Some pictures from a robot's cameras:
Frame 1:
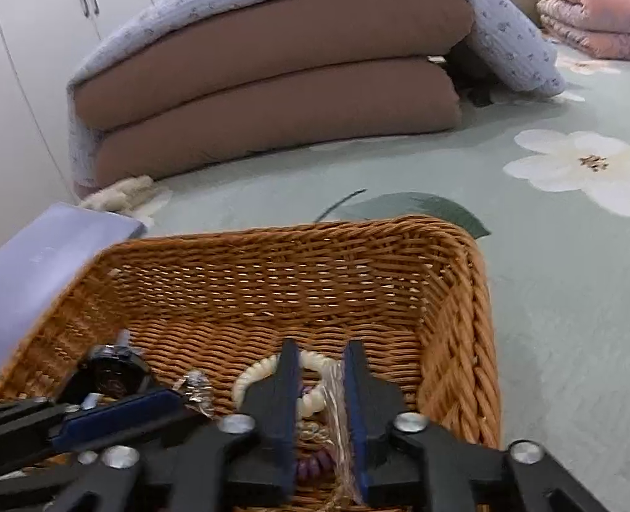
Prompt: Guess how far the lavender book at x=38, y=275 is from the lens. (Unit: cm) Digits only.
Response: 35.4

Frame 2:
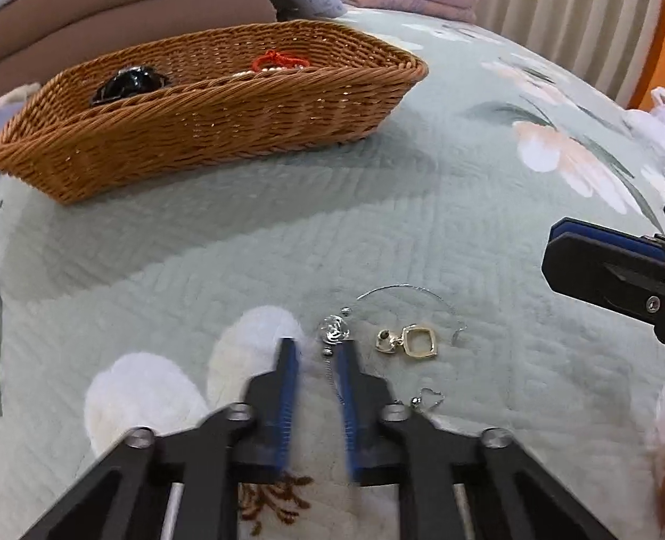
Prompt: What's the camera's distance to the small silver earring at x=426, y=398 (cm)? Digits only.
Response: 11.6

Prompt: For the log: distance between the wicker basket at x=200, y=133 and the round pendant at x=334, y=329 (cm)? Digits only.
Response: 12.7

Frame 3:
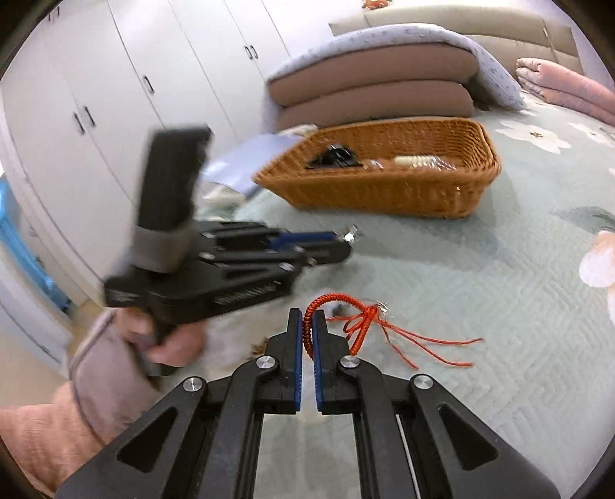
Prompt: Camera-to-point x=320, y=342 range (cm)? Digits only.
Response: 9.4

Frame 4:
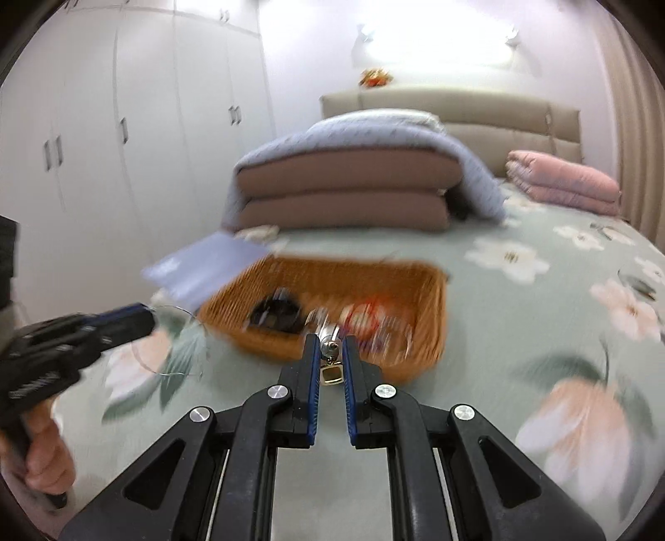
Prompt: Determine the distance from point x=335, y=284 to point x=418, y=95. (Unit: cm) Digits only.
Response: 155.0

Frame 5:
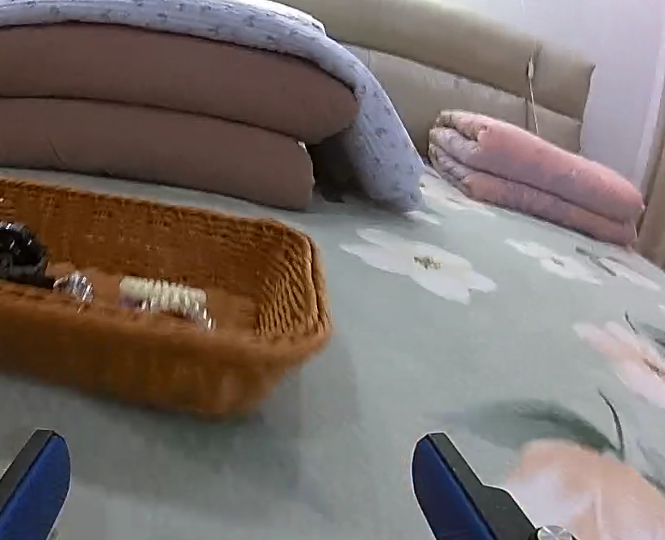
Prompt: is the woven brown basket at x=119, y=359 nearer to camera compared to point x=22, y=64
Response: Yes

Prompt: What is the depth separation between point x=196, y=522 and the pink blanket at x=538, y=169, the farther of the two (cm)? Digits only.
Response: 106.3

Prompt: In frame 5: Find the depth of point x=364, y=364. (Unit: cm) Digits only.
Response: 34.0

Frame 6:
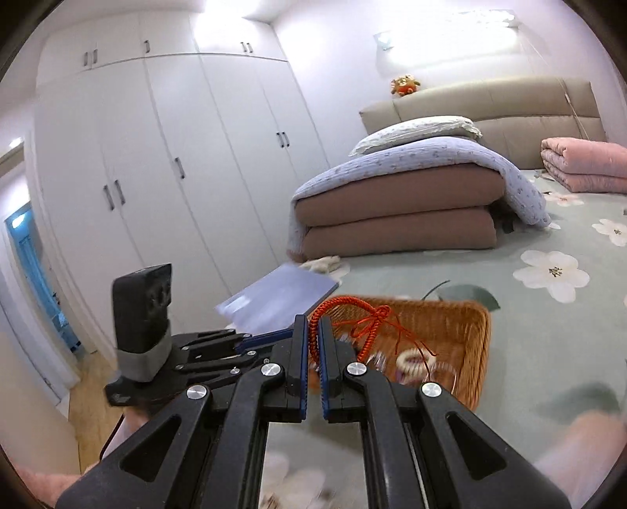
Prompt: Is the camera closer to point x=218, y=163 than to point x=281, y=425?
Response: No

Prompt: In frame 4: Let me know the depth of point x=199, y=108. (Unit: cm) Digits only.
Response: 113.5

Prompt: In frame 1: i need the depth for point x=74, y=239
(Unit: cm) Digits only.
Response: 40.4

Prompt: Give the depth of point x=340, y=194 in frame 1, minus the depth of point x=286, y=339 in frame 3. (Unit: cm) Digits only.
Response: 29.6

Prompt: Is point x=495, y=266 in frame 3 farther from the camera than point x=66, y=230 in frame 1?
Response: No

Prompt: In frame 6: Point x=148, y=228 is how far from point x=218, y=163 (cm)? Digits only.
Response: 56.3

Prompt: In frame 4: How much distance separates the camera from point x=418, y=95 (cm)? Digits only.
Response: 125.0

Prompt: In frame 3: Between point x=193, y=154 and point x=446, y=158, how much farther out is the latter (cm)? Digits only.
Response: 17.8

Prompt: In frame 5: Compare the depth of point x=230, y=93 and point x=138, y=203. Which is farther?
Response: point x=230, y=93

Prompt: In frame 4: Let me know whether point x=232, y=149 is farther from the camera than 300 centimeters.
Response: No

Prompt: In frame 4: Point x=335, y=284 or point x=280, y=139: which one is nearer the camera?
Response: point x=335, y=284

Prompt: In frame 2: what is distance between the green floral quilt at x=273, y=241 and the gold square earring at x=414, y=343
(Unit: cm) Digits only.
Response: 8.1

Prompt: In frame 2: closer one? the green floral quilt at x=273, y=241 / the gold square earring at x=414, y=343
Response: gold square earring

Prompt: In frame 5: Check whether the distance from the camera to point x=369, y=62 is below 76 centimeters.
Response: No

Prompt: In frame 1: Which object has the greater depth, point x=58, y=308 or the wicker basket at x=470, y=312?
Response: point x=58, y=308

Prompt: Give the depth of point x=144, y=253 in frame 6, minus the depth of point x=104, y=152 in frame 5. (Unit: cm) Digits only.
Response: 33.4

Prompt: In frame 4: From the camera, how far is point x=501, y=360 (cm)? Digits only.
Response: 24.1

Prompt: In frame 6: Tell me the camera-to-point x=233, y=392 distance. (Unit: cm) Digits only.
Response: 6.6

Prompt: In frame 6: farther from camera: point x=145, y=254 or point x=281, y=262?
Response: point x=281, y=262

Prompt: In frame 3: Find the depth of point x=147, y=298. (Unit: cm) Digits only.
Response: 10.9

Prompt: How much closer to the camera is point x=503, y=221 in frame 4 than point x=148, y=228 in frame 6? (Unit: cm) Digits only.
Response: 32.3

